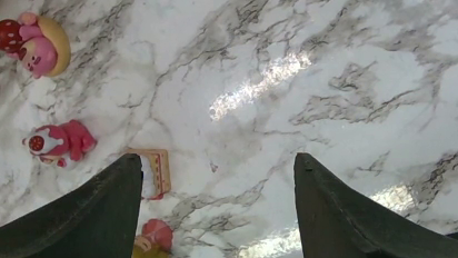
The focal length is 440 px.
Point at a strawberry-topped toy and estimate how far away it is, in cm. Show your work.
Position in the image: (35, 40)
Endpoints: (14, 57), (44, 17)
Size in the image = √((44 − 14)² + (57 − 17)²) = 50 px
True size ≈ 4.7 cm
Distance = focal length × true size / size in the image = 440 × 4.7 / 50 = 41.4 cm
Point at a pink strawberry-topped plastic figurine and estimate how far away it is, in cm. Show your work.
Position in the image: (65, 144)
Endpoints: (40, 159), (82, 125)
Size in the image = √((82 − 40)² + (159 − 125)²) = 54 px
True size ≈ 5.1 cm
Distance = focal length × true size / size in the image = 440 × 5.1 / 54 = 41.6 cm
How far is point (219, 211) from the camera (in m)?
0.372
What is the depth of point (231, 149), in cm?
35.9
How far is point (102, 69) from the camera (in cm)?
41.0
